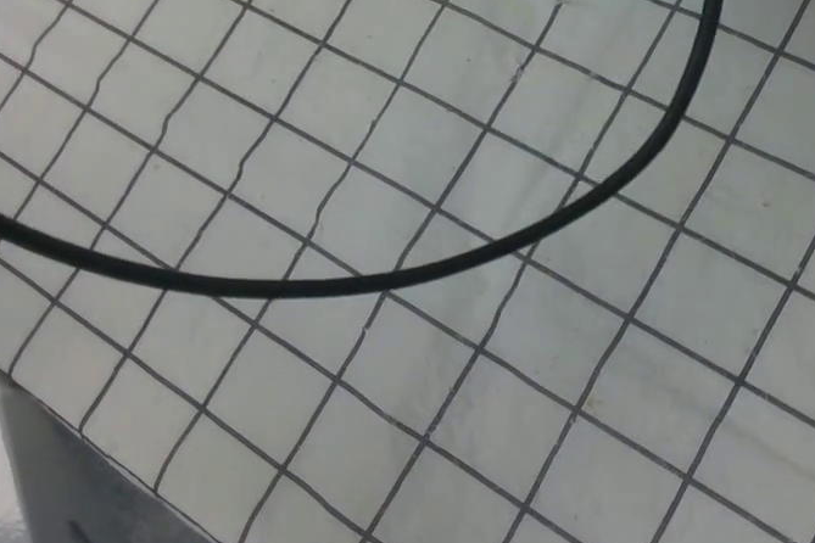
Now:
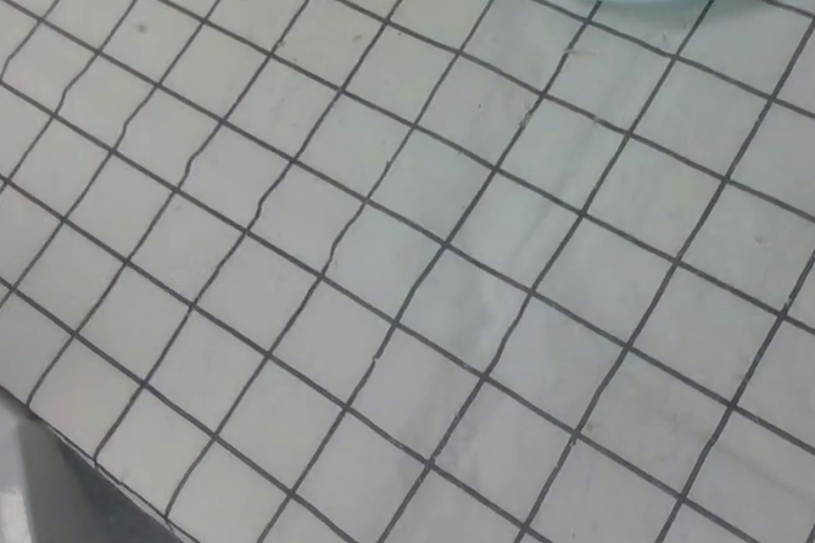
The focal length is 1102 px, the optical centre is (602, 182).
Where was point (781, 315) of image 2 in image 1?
[791, 285]
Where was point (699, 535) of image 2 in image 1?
[707, 517]
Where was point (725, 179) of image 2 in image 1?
[730, 139]
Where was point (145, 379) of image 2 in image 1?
[129, 348]
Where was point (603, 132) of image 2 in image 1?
[600, 88]
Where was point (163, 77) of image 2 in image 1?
[136, 30]
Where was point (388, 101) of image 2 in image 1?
[371, 55]
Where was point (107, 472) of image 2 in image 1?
[94, 445]
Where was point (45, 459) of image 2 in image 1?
[32, 430]
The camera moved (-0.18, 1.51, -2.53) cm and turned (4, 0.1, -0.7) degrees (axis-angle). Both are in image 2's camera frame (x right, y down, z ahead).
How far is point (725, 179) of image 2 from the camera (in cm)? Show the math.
In image 1: (730, 139)
Lens distortion: small
Corrected for the turn = (730, 139) rotated by (-4, -0.1, 0.7) degrees = (728, 218)
Shift in y = 218 − 179 = 39 px
Pixels from centre = 218 − 182 = 36 px
Depth = (focal length × move down − pixels from centre × move ahead) ÷ shift = (1102 × 1.51 − 36 × (-2.53)) ÷ 39 = (1664.02 − (-91.08)) ÷ 39 = 1755.1 ÷ 39 = 45.0 cm
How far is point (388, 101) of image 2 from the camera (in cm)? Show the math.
In image 1: (371, 55)
Lens distortion: small
Corrected for the turn = (371, 55) rotated by (-4, -0.1, 0.7) degrees = (371, 130)
Shift in y = 130 − 101 = 29 px
Pixels from centre = 130 − 182 = -52 px
Depth = (focal length × move down − pixels from centre × move ahead) ÷ shift = (1102 × 1.51 − (-52) × (-2.53)) ÷ 29 = (1664.02 − 131.56) ÷ 29 = 1532.46 ÷ 29 = 52.8 cm
